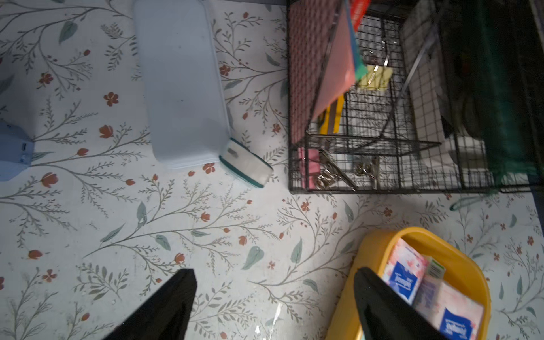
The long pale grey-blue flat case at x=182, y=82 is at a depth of 23.0 centimetres.
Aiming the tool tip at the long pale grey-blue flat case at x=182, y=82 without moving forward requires 10.7 centimetres left and 7.2 centimetres up.
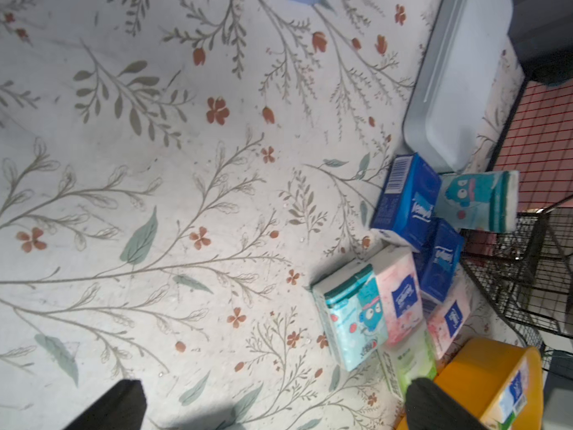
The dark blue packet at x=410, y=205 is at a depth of 25.3 centimetres.
